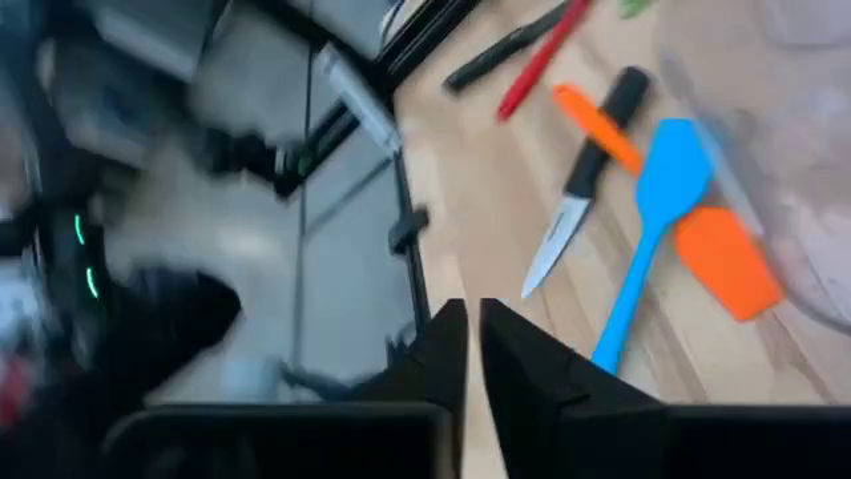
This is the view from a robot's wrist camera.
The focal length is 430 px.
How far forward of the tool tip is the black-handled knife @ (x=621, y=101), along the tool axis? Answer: about 22.5 centimetres
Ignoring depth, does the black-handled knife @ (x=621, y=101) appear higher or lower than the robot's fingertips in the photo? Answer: higher
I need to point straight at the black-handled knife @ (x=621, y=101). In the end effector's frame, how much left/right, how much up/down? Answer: right 12.7 centimetres, then up 4.1 centimetres
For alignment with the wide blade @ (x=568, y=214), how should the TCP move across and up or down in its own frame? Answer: right 9.3 centimetres, then down 3.9 centimetres
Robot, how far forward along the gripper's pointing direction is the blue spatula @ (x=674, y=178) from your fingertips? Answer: about 15.4 centimetres
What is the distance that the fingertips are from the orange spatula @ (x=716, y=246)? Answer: about 20.3 centimetres
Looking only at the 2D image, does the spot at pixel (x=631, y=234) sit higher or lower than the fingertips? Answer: higher
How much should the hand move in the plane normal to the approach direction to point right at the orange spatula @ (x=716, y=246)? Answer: right 15.3 centimetres, then down 3.3 centimetres
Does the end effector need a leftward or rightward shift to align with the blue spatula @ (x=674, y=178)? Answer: right
